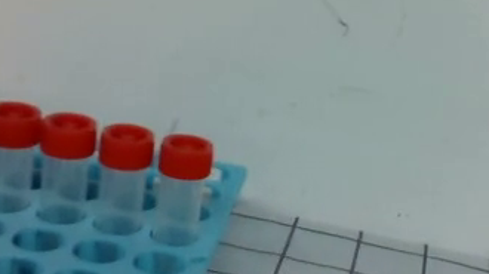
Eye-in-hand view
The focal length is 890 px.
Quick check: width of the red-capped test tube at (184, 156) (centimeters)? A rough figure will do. Edge to edge, the red-capped test tube at (184, 156) spans 3 centimeters.
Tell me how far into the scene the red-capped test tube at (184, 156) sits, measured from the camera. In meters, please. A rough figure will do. The depth of the red-capped test tube at (184, 156) is 0.53 meters.
